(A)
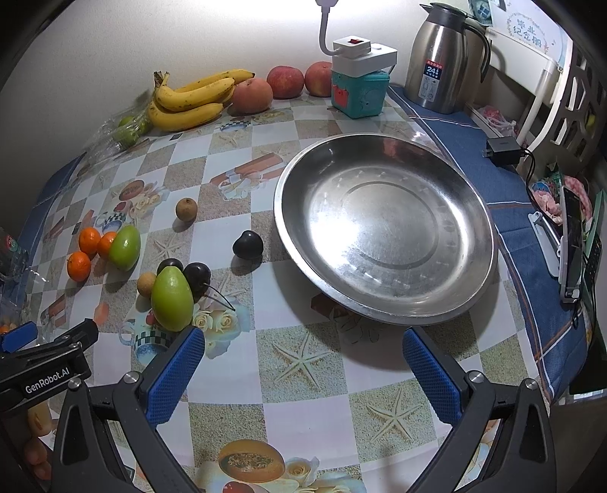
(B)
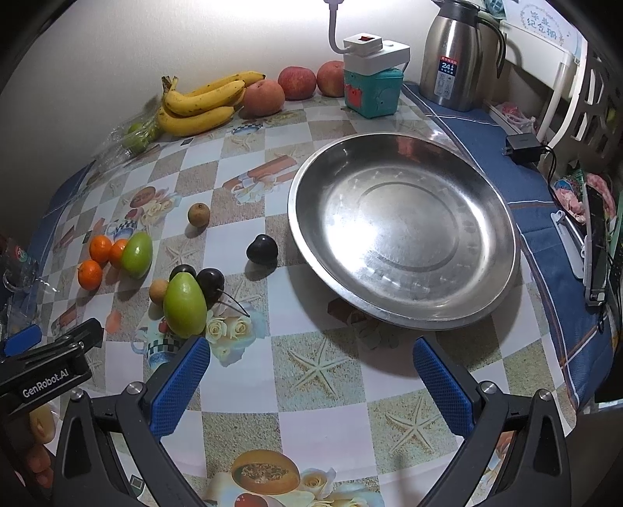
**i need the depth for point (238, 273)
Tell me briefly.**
21.2 cm or so.

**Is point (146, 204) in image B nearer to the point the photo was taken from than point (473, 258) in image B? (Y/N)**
N

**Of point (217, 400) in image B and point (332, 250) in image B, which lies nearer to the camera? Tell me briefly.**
Point (217, 400) in image B, it seems.

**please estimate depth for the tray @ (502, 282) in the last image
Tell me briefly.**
15.6 cm or so.

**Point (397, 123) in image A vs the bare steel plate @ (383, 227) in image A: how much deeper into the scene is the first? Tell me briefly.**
Roughly 9.8 cm farther from the camera.

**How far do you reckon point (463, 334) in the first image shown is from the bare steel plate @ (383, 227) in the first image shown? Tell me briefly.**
About 13.3 cm.

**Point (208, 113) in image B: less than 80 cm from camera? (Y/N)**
Y

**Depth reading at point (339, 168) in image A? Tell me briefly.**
The camera is 25.7 cm from point (339, 168) in image A.

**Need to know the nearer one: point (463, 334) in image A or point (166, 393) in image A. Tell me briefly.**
That would be point (166, 393) in image A.

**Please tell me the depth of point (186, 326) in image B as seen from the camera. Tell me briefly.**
Around 16.3 cm.

